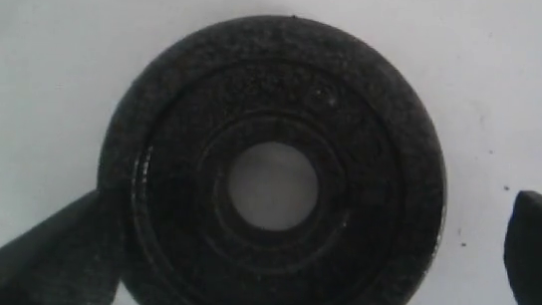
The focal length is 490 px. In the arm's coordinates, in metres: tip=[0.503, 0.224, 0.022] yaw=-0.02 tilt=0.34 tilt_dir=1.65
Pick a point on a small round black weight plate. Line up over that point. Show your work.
Small round black weight plate: pixel (339, 126)
Spot straight below the gripper: (316, 210)
Error right in the image ≈ 0.007 m
Error up in the image ≈ 0.023 m
Image right, in the arm's axes = (cos(yaw), sin(yaw)) = (cos(-0.02), sin(-0.02)) = (1.000, -0.020)
Image up, in the arm's axes = (-sin(yaw), cos(yaw)) = (0.020, 1.000)
Move = error right · image right + error up · image up = 0.007 · (1.000, -0.020) + 0.023 · (0.020, 1.000) = (0.007, 0.023) m
Goal = tip + move = (0.503, 0.224) + (0.007, 0.023) = (0.510, 0.247) m
Distance to move = √(0.007² + 0.023²) = 0.024 m
Lined up already (within 0.02 m)? 0.024 ≥ 0.02, so no
